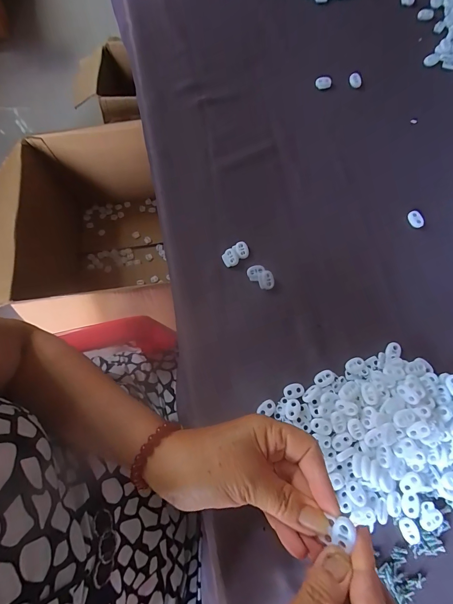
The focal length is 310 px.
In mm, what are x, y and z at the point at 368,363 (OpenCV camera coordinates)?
(160, 70, 349)

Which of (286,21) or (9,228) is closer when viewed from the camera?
(286,21)

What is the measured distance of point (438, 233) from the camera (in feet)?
1.31

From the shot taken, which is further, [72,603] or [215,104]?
[215,104]

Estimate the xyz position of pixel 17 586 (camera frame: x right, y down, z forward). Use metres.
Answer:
(-0.120, 0.162, 0.177)

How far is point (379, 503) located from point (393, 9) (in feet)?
2.31

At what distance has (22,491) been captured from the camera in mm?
197

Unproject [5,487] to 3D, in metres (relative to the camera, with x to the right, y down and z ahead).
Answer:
(-0.134, 0.113, 0.188)

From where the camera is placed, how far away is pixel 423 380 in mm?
331

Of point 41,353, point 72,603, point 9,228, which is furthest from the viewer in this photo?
point 9,228

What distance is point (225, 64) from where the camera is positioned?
46.2 centimetres

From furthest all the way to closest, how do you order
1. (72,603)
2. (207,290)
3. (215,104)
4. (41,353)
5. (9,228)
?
1. (9,228)
2. (215,104)
3. (207,290)
4. (41,353)
5. (72,603)

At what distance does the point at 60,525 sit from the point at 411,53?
71.3 centimetres

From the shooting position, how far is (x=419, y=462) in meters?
0.30

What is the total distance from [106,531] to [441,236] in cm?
49.4

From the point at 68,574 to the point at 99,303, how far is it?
0.48 m

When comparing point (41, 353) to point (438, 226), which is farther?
point (438, 226)

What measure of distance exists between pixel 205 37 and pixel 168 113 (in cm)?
14.2

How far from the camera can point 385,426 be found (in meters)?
0.31

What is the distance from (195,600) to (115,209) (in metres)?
0.98

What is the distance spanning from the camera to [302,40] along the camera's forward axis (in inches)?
18.88

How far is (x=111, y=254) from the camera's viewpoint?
37.97 inches

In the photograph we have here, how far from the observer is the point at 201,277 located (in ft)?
1.29
